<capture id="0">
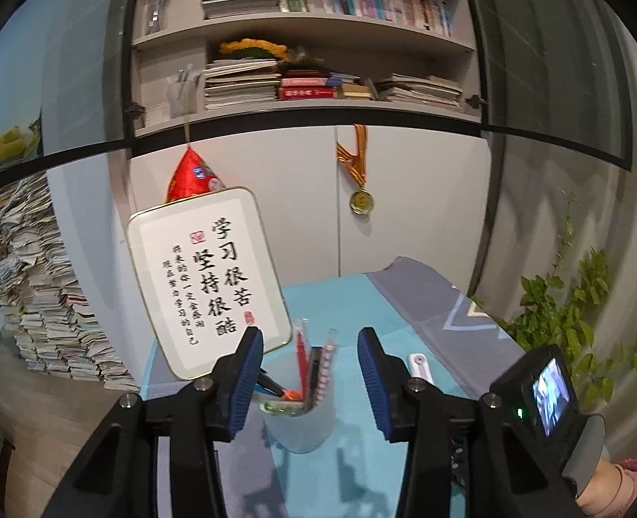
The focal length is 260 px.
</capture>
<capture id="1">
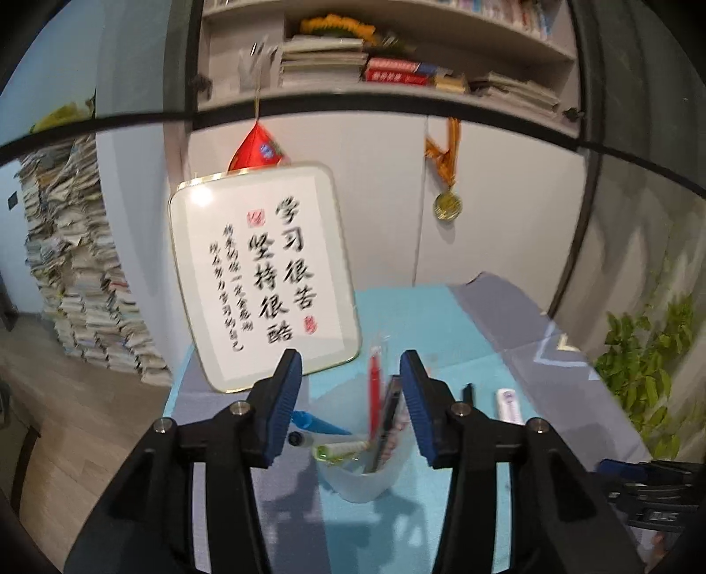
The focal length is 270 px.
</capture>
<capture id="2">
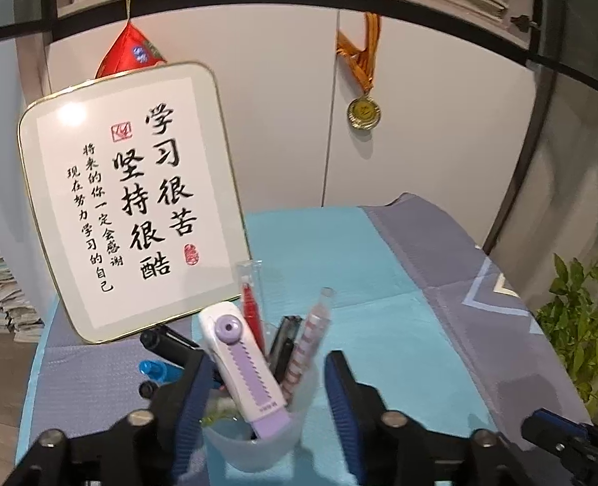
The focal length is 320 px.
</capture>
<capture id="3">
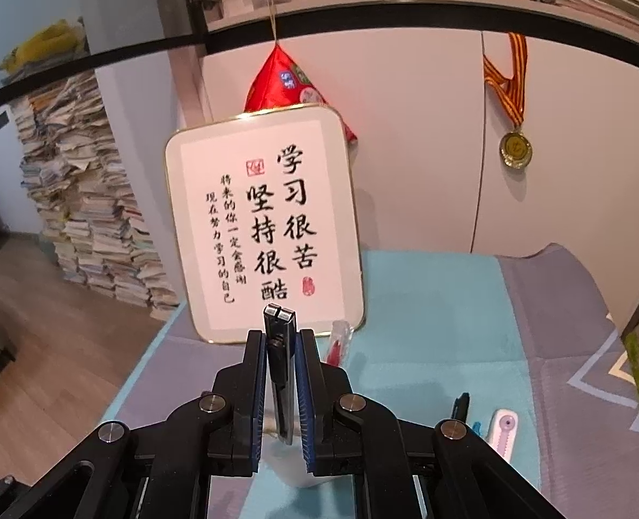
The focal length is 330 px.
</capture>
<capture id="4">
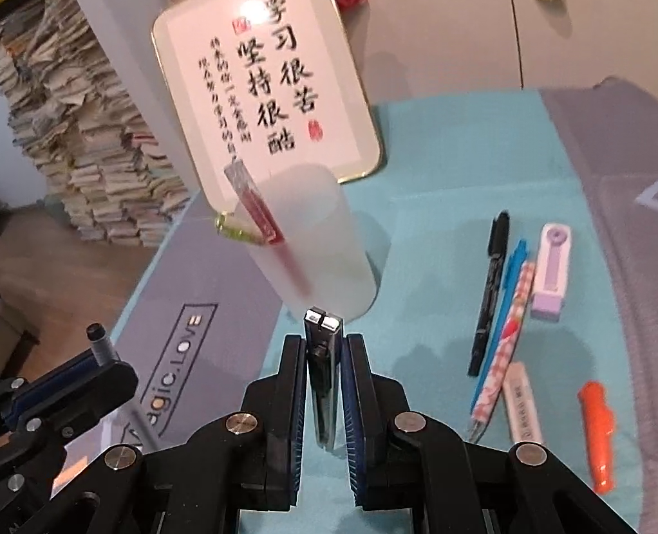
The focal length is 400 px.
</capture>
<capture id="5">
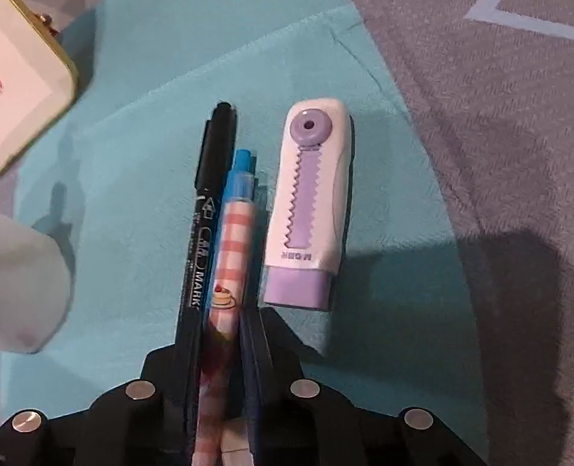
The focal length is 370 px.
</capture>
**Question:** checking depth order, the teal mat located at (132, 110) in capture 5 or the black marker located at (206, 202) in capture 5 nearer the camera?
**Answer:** The black marker

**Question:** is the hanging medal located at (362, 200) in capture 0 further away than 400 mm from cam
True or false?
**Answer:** True

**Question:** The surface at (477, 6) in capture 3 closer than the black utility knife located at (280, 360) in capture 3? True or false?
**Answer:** False

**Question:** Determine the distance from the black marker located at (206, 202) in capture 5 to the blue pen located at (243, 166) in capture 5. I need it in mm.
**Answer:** 21 mm

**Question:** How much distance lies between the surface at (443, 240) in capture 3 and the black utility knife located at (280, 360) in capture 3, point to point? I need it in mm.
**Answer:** 595 mm

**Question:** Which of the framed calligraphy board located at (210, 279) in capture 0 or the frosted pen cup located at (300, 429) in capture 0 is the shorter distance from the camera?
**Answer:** The frosted pen cup

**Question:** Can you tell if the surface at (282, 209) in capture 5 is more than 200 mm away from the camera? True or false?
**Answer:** False

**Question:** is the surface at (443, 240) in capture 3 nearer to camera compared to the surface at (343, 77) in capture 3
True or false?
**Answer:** False

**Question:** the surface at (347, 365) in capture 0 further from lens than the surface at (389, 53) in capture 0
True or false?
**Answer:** False

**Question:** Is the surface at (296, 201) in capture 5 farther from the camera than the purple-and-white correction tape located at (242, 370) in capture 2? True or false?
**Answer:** False

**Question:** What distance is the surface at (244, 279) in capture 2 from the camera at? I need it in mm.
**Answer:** 312 mm

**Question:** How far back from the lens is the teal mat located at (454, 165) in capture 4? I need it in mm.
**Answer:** 360 mm

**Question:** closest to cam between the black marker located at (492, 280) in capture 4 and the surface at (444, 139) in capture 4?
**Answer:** The black marker located at (492, 280) in capture 4

